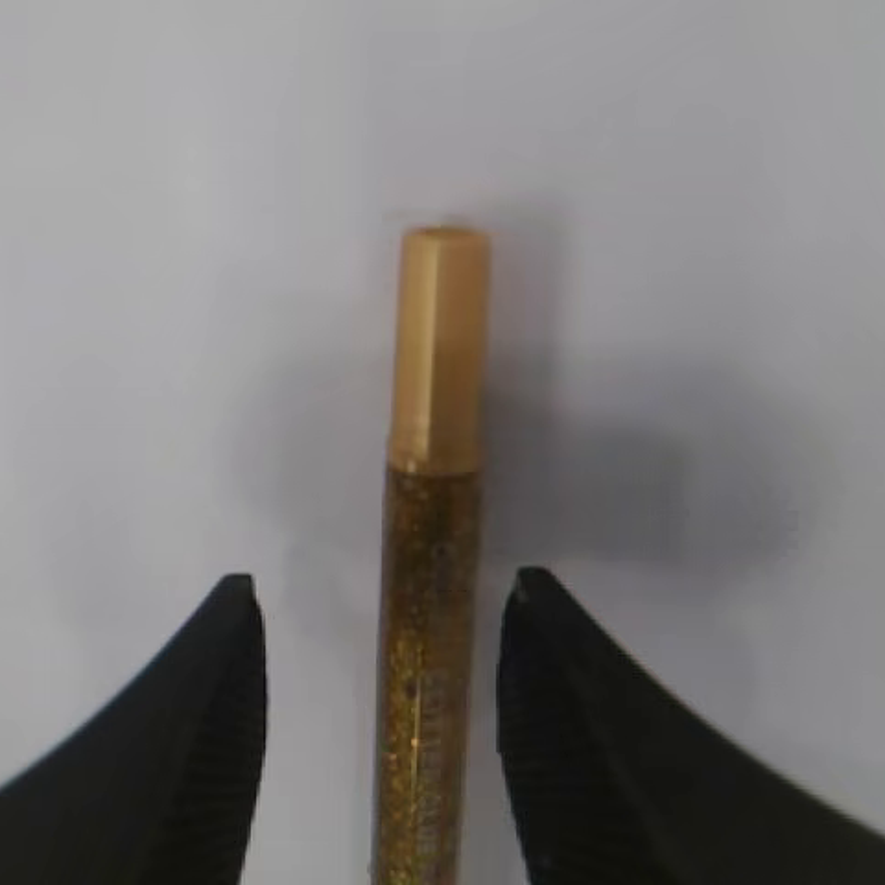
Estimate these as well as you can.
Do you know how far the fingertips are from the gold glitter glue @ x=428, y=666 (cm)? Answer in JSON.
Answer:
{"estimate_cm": 1.8}
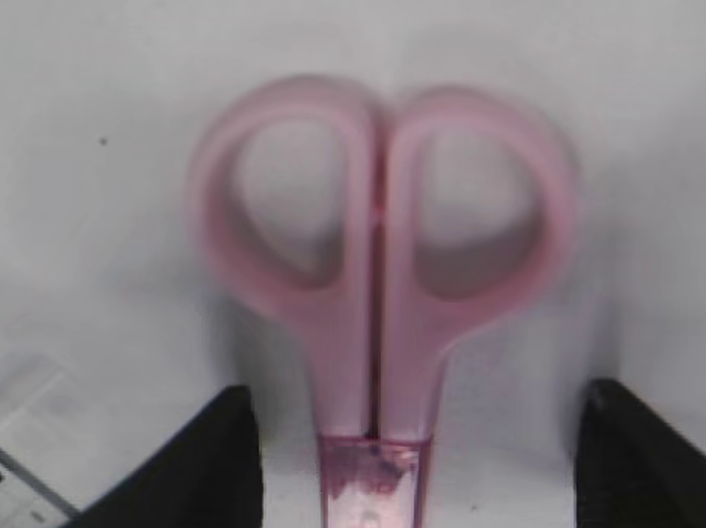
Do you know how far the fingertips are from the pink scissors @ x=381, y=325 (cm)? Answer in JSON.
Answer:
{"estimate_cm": 1.7}
